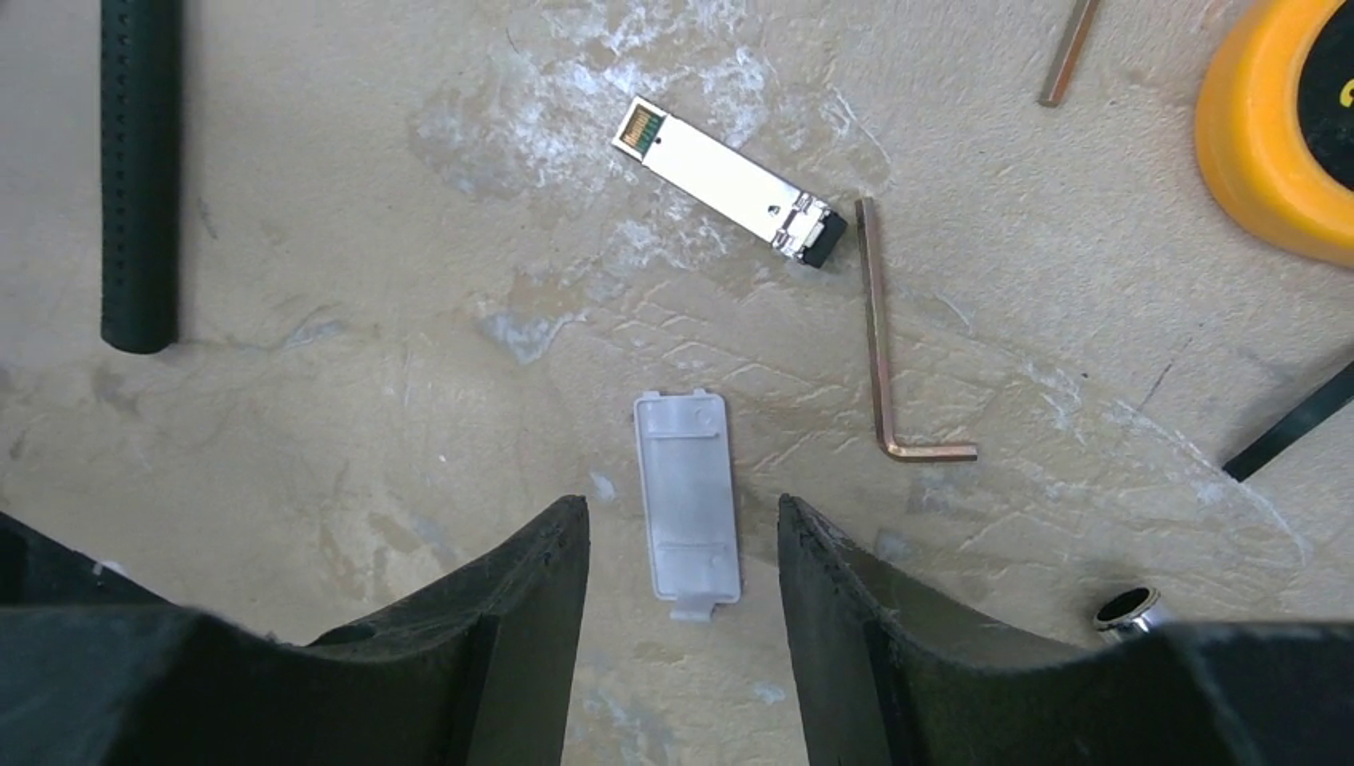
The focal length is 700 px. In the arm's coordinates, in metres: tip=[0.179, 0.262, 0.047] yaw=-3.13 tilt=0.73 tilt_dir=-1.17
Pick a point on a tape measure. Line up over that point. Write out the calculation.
Tape measure: at (1276, 96)
Where the gripper would land: (721, 477)
Gap right in the image ~ 0.102 m
Gap up in the image ~ 0.080 m
Image right, in the arm's axes = (cos(yaw), sin(yaw)) = (cos(-3.13), sin(-3.13)) = (-1.000, -0.012)
Image up, in the arm's axes = (-sin(yaw), cos(yaw)) = (0.012, -1.000)
Move = gap right * image right + gap up * image up = 0.102 * (-1.000, -0.012) + 0.080 * (0.012, -1.000) = (-0.101, -0.081) m
New position = tip + move = (0.179, 0.262) + (-0.101, -0.081) = (0.078, 0.181) m
Length of the move = sqrt((-0.101)**2 + (-0.081)**2) = 0.129 m
Already lined up (within 0.02 m)? 0.129 >= 0.02, so no
